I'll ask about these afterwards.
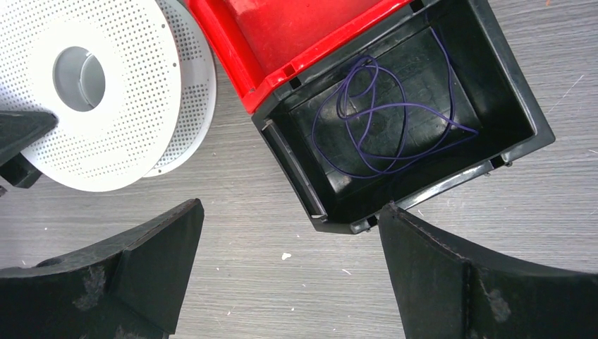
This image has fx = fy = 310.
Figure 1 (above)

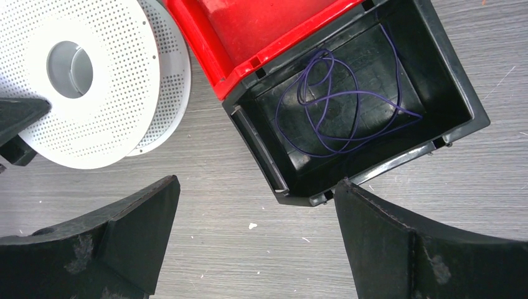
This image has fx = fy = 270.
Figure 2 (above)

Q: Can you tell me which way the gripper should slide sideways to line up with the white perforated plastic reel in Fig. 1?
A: left
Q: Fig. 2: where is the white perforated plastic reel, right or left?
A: left
